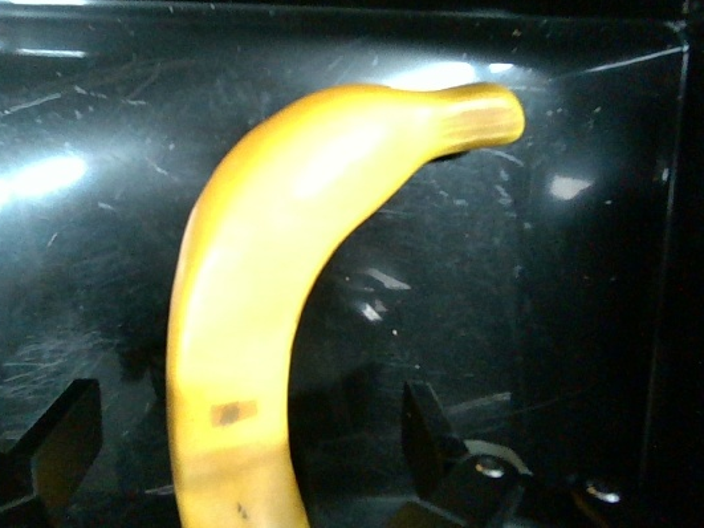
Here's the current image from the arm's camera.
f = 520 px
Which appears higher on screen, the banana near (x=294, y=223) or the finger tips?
The banana near (x=294, y=223).
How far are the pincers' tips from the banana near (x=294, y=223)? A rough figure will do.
3 inches.
